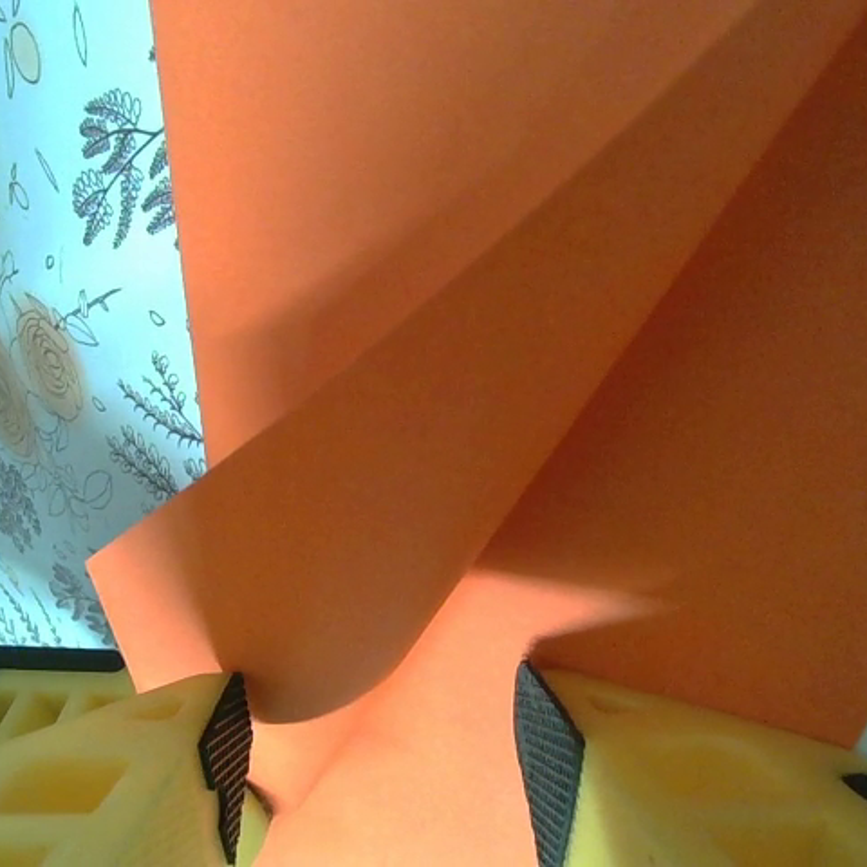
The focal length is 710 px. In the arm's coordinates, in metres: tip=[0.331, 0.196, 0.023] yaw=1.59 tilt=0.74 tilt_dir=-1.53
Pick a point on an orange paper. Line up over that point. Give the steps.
Orange paper: pixel (443, 206)
Spot straight below the gripper: (444, 651)
Gap right in the picture ≈ -0.001 m
Gap up in the picture ≈ 0.062 m
Picture right, in the arm's axes = (cos(yaw), sin(yaw)) = (cos(1.59), sin(1.59)) = (-0.019, 1.000)
Picture up, in the arm's axes = (-sin(yaw), cos(yaw)) = (-1.000, -0.019)
Move = gap right · picture right + gap up · picture up = -0.001 · (-0.019, 1.000) + 0.062 · (-1.000, -0.019) = (-0.062, -0.002) m
Target = tip + move = (0.331, 0.196) + (-0.062, -0.002) = (0.269, 0.194) m
Length of the move = √((-0.062)² + (-0.002)²) = 0.062 m
Lined up already (within 0.02 m)? 0.062 ≥ 0.02, so no
